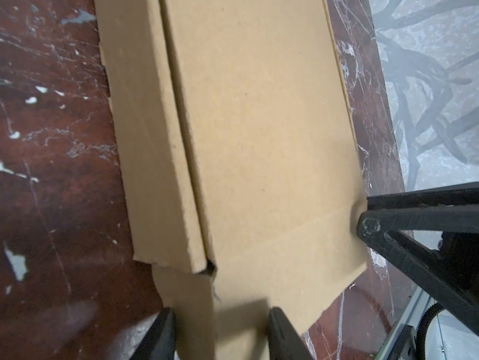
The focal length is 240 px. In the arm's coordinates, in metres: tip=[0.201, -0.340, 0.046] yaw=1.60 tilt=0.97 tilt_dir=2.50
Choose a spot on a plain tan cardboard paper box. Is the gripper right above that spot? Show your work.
Plain tan cardboard paper box: pixel (244, 188)
Spot straight below the gripper: (220, 324)
Error right in the image ≈ -0.003 m
Error up in the image ≈ 0.046 m
Image right, in the arm's axes = (cos(yaw), sin(yaw)) = (cos(1.60), sin(1.60)) = (-0.029, 1.000)
Image up, in the arm's axes = (-sin(yaw), cos(yaw)) = (-1.000, -0.029)
Move = error right * image right + error up * image up = -0.003 * (-0.029, 1.000) + 0.046 * (-1.000, -0.029) = (-0.046, -0.004) m
New position = tip + move = (0.201, -0.340) + (-0.046, -0.004) = (0.155, -0.344) m
Length of the move = sqrt((-0.046)^2 + (-0.004)^2) = 0.046 m
Lined up (within 0.02 m)? 0.046 >= 0.02, so no
